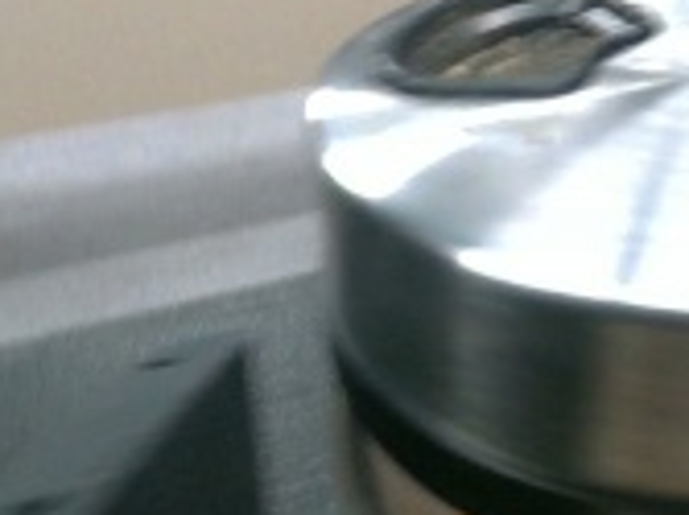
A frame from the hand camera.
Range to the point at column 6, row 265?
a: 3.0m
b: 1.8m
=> b
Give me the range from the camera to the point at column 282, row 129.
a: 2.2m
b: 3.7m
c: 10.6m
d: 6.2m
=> a
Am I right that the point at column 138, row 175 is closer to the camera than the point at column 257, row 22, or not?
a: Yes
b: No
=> b
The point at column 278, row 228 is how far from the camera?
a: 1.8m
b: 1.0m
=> a
